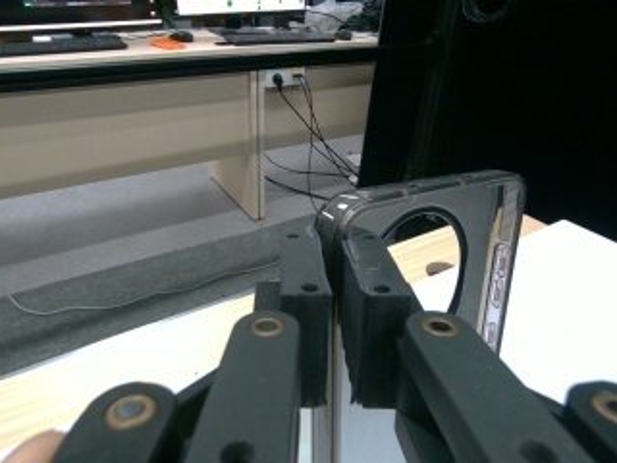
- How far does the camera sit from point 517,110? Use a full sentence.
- The camera sees point 517,110 at a depth of 1248 mm.
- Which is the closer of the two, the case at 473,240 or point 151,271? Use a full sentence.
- Between the case at 473,240 and point 151,271, the one closer to the camera is the case at 473,240.
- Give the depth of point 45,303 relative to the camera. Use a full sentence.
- Point 45,303 has a depth from the camera of 1423 mm.
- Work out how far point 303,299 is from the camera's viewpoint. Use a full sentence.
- The scene depth at point 303,299 is 79 mm.
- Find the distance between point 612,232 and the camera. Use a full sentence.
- Measured from the camera, point 612,232 is 1117 mm away.
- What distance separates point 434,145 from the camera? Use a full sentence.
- The scene depth at point 434,145 is 1497 mm.
